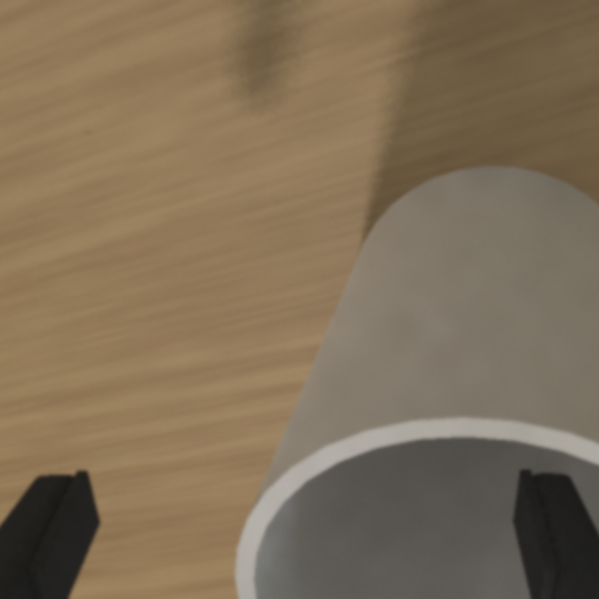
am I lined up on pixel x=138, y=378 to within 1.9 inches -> nope
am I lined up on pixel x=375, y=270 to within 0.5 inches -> nope
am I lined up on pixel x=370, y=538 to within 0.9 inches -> nope
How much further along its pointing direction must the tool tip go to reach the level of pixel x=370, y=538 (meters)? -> 0.022
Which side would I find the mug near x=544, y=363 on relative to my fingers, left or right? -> right
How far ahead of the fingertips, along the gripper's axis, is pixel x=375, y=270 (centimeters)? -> 4.3
